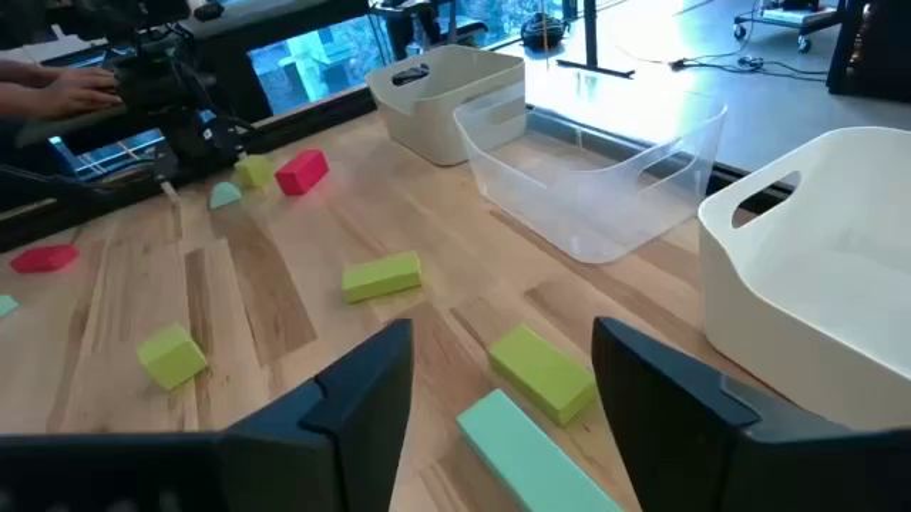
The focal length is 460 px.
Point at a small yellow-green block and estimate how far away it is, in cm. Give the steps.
Location: (385, 276)
Opposite edges: (344, 286), (418, 267)
Size in pixels = sqrt((418 - 344)^2 + (286 - 267)^2) = 76 px
True size ≈ 6.0 cm
Depth = focal length * true size / size in pixels = 460 * 6.0 / 76 = 36.3 cm
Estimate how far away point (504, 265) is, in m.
0.36
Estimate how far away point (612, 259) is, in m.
0.34
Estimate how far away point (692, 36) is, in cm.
355.2
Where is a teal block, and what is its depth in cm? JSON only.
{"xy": [548, 482], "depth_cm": 20.7}
